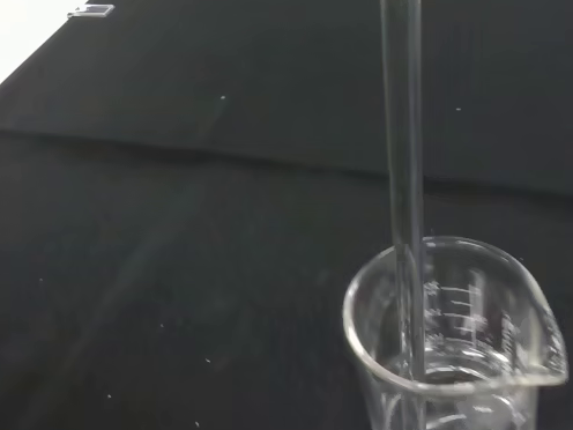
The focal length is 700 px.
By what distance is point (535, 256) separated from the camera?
14.87 inches

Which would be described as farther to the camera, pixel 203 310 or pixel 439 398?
pixel 203 310

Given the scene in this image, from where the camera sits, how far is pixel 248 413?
34.1cm

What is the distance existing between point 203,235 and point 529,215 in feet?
0.627

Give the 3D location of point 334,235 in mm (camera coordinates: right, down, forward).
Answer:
(28, 12, 416)

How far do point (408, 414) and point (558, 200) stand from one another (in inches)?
8.27

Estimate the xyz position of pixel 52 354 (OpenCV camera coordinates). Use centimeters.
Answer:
(-13.0, 7.7, 39.0)

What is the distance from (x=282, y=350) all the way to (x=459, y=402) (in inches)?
5.36

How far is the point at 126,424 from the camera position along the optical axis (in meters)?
0.348

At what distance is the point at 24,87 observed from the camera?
613 millimetres

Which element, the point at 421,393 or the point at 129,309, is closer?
the point at 421,393

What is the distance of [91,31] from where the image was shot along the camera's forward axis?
0.665 m

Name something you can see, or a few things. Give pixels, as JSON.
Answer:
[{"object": "glass rod", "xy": [403, 179]}, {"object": "clear glass beaker", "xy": [453, 371]}]

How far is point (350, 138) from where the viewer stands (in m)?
0.479

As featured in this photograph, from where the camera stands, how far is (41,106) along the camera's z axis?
22.98 inches

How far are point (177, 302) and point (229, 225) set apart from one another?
0.207 feet

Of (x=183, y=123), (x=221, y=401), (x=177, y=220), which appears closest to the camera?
(x=221, y=401)

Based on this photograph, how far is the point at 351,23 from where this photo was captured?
23.06 inches
